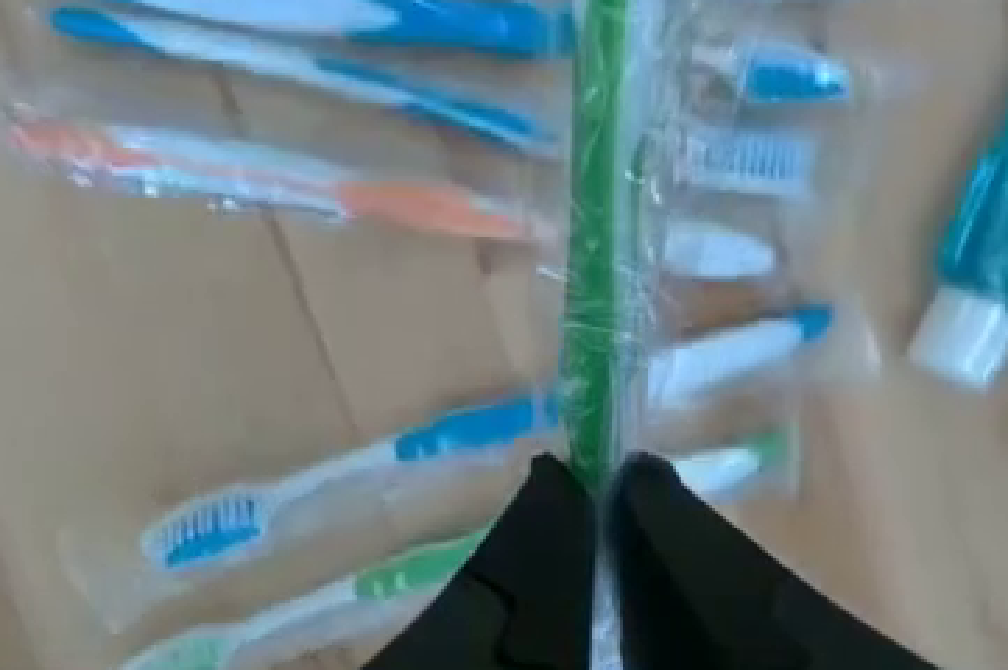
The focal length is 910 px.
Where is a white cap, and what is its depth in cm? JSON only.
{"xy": [967, 339], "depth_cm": 23.2}
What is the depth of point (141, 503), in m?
0.23
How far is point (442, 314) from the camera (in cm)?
23.2
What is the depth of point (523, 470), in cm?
24.0
